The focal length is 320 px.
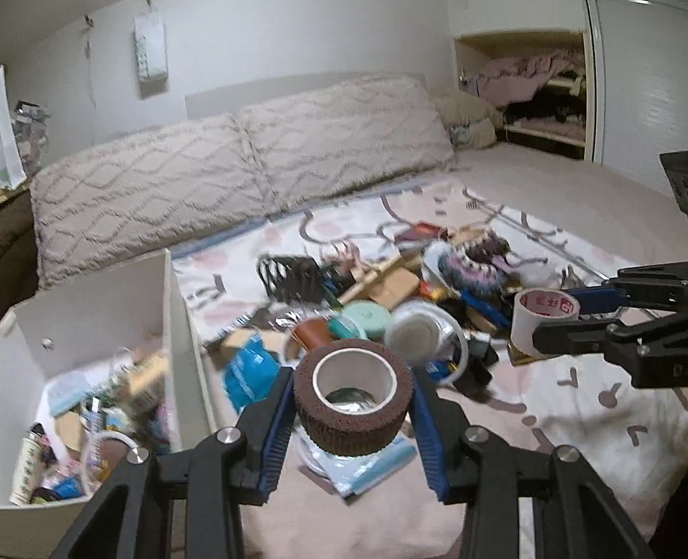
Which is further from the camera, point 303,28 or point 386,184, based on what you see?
point 303,28

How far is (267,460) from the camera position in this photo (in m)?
0.071

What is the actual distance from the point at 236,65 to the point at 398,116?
703mm

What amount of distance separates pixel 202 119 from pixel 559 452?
3.232 feet

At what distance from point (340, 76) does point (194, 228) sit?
1.019 m

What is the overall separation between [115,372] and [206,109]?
1.126 meters

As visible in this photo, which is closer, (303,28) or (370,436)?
(370,436)

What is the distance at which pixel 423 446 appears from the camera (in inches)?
3.27

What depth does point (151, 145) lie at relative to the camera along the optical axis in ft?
2.181

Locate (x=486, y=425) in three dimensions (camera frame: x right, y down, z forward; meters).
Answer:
(0.117, 0.118, 0.219)

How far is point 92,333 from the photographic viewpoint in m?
0.309

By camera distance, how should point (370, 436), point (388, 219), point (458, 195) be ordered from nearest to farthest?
1. point (370, 436)
2. point (388, 219)
3. point (458, 195)

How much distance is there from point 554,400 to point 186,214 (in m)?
0.767

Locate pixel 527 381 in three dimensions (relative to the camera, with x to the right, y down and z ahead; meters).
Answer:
(0.173, 0.094, 0.249)

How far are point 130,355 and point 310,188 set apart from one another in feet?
2.038

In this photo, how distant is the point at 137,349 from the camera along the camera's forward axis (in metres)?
0.311

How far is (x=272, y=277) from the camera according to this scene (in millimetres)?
411

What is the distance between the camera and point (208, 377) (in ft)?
1.000

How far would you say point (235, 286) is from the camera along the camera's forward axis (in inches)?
18.05

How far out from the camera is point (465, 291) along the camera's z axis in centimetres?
32.4

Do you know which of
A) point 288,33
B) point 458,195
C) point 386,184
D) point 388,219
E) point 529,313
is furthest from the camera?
point 288,33

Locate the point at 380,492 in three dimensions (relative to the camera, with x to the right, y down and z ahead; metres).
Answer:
(0.026, 0.151, 0.186)

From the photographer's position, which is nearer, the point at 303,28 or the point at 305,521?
the point at 305,521
